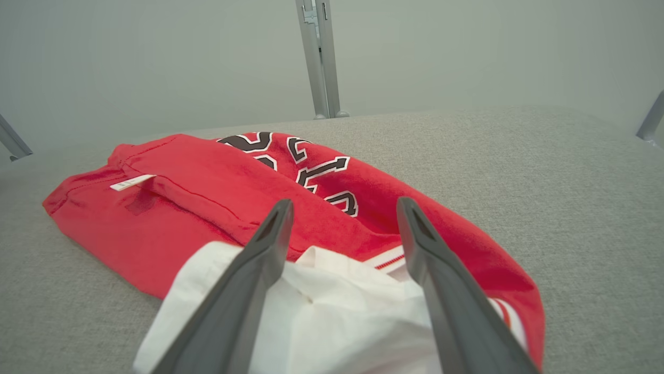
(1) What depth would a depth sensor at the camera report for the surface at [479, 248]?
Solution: around 12.4 cm
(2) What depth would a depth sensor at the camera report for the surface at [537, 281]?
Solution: around 16.6 cm
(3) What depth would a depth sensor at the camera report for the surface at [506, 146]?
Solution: around 28.8 cm
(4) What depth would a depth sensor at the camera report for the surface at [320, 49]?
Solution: around 58.3 cm
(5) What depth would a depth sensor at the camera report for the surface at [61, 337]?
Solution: around 17.3 cm
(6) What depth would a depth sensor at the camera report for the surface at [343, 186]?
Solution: around 19.4 cm
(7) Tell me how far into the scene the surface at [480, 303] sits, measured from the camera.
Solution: around 6.5 cm
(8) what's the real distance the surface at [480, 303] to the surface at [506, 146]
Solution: around 28.2 cm
